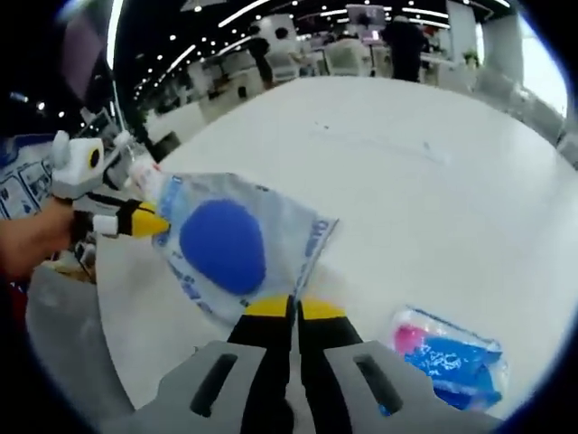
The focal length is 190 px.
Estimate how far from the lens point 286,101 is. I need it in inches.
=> 22.3 in
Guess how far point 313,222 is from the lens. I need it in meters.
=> 0.144 m
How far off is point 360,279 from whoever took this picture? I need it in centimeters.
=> 15.8 cm
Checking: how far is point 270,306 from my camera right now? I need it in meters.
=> 0.093 m
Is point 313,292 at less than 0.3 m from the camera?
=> yep
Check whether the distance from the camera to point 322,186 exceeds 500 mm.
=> nope
